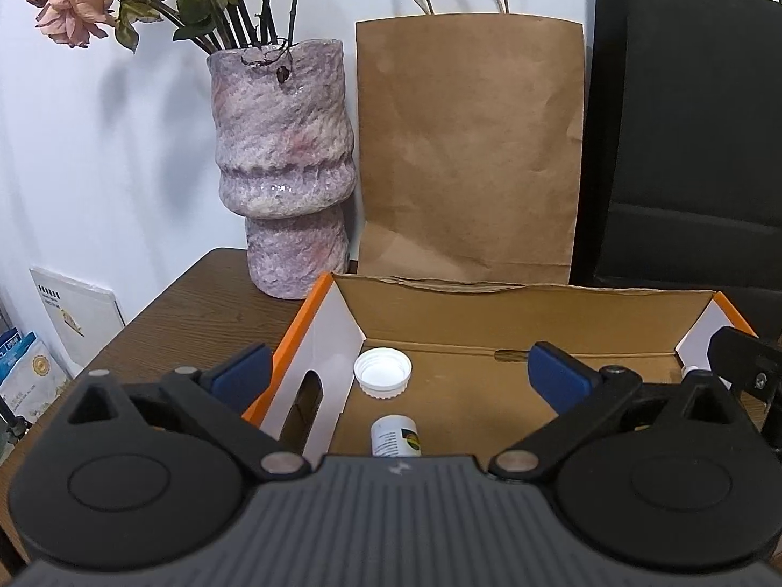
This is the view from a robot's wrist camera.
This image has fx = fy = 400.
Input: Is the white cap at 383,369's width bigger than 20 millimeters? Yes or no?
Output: yes
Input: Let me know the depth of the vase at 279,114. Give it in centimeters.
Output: The depth is 29.9 centimeters.
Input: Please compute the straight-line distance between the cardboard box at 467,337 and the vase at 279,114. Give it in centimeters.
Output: I get 23.6 centimeters.
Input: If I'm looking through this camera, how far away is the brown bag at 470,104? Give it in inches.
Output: The brown bag at 470,104 sits about 12.7 inches away.
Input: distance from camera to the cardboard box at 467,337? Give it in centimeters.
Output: Maybe 31.9 centimeters.
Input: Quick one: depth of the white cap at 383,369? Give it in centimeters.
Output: That's 28.7 centimeters.
